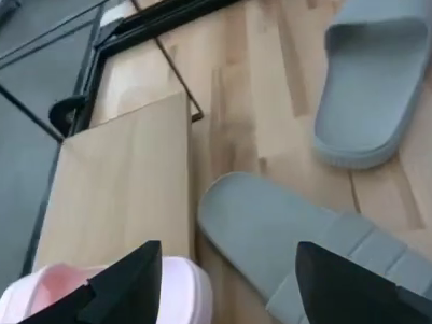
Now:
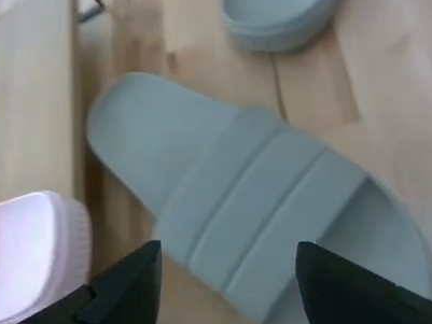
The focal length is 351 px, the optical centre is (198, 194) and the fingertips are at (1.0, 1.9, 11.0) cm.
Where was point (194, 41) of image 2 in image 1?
[282, 152]
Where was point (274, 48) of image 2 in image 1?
[354, 167]
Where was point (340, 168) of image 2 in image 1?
[419, 263]
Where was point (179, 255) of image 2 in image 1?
[290, 323]
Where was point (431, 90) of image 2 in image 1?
out of view
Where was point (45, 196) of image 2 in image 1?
[184, 261]
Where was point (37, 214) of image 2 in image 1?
[178, 275]
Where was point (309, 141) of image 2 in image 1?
[393, 241]
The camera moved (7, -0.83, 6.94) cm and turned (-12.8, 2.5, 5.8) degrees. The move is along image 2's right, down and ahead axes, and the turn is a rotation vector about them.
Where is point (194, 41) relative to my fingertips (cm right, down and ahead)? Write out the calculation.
Same point in image 1: (282, 152)
Lens distortion: small
Corrected for the turn = (282, 152) rotated by (12.8, -2.5, -5.8) degrees = (261, 62)
Parallax in x = 261 - 194 = 67 px
Pixels from centre = 261 - 198 = 63 px
Depth = (focal length * move right - pixels from centre * move ahead) / parallax = (351 * 7 - 63 * 6.94) / 67 = (2457 - 437.22) / 67 = 2019.78 / 67 = 30.1 cm
Right of the camera ~ -0.3 cm
Down from the camera ~ -13.3 cm
From the fingertips = (right, down, depth) - fingertips = (-0.3, -13.3, 30.1) - (1.0, 1.9, 11.0) = (-1.3, -15.2, 19.1) cm
Between the fingers? no
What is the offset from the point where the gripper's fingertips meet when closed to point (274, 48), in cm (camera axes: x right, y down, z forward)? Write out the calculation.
Same point in image 1: (354, 167)
Lens distortion: small
Corrected for the turn = (354, 167) rotated by (12.8, -2.5, -5.8) degrees = (335, 71)
Parallax in x = 335 - 274 = 61 px
Pixels from centre = 335 - 198 = 137 px
Depth = (focal length * move right - pixels from centre * move ahead) / parallax = (351 * 7 - 137 * 6.94) / 61 = (2457 - 950.78) / 61 = 1506.22 / 61 = 24.7 cm
Right of the camera = (x - centre x) * depth / focal length = (274 - 198) * 24.7 / 351 = 5.3 cm
Down from the camera = (y - centre y) * depth / focal length = (48 - 194) * 24.7 / 351 = -10.3 cm
From the fingertips = (right, down, depth) - fingertips = (5.3, -10.3, 24.7) - (1.0, 1.9, 11.0) = (4.3, -12.2, 13.7) cm
Between the fingers? no
